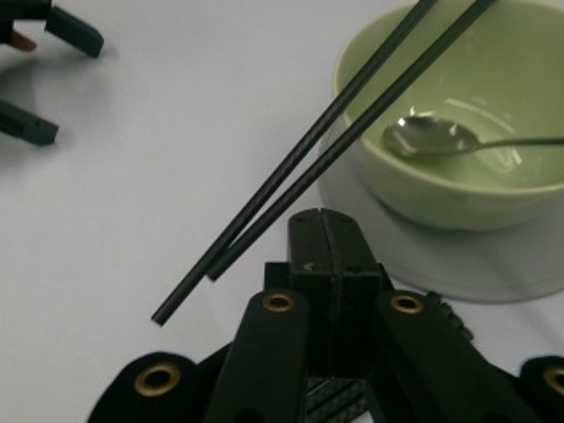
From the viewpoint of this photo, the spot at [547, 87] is 18.7 centimetres away.
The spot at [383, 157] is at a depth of 14.0 centimetres.
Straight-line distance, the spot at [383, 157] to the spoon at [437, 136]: 8.3 centimetres.
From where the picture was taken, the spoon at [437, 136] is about 20.5 centimetres away.
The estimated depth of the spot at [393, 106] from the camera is 21.8 centimetres.
